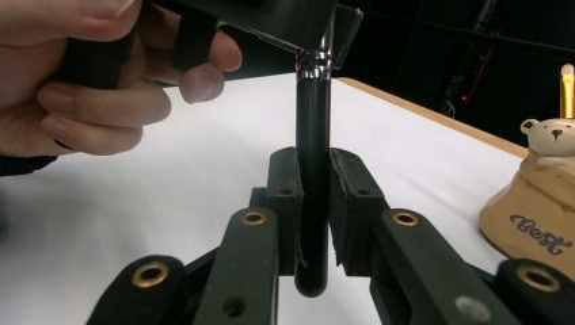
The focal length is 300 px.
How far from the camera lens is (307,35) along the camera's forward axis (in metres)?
0.09

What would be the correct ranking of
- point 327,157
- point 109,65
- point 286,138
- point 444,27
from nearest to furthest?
1. point 327,157
2. point 109,65
3. point 286,138
4. point 444,27

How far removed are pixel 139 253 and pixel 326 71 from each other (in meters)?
0.18

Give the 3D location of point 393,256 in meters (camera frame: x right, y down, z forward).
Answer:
(0.023, 0.020, 0.061)

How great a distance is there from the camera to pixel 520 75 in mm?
1452

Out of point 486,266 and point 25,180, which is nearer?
point 486,266

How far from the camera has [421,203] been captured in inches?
10.42

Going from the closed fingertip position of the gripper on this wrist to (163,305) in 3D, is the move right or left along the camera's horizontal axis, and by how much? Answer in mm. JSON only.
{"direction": "left", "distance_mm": 30}

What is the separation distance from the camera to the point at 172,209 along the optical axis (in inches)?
9.17

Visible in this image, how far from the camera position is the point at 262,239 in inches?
2.46

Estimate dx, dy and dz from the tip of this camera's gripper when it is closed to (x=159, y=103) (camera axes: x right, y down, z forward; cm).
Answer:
(-7.3, -3.8, 3.5)

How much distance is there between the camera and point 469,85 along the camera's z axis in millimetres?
1797

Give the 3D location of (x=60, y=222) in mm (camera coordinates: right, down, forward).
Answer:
(-163, 43, 211)

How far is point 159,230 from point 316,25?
184mm

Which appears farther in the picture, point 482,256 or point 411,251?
point 482,256

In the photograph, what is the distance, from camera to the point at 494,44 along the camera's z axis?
3.083 feet

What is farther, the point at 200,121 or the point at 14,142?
the point at 200,121

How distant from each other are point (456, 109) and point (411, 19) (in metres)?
0.88

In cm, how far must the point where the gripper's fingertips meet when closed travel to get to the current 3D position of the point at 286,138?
23.9

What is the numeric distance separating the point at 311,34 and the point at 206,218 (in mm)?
173

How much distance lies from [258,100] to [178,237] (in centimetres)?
27.8

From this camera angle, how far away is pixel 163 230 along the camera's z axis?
0.699 feet

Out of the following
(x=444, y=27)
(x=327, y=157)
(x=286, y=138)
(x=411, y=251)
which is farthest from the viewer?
(x=444, y=27)

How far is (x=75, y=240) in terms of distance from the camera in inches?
7.83

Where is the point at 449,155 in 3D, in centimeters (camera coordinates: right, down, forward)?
(19.6, -1.0, 35.1)

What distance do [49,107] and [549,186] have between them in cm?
27.7

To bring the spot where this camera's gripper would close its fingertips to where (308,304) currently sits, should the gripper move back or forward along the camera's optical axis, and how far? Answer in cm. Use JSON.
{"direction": "forward", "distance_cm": 6.2}
